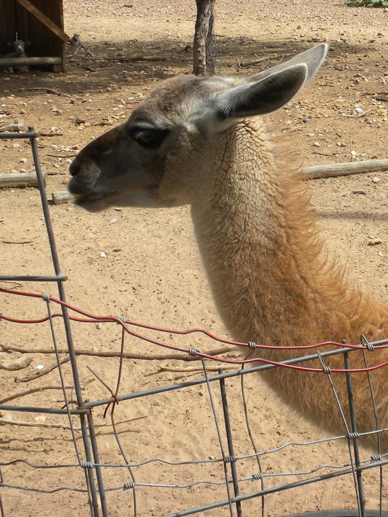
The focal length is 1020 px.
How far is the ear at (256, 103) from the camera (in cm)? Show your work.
Opposite edges: (189, 120), (308, 75)
True size ~ 20.2 cm
Size in the image = sqrt((308 - 189)**2 + (120 - 75)**2) = 127 px
Depth = focal length * true size / size in the image = 1020 * 20.2 / 127 = 162.2 cm
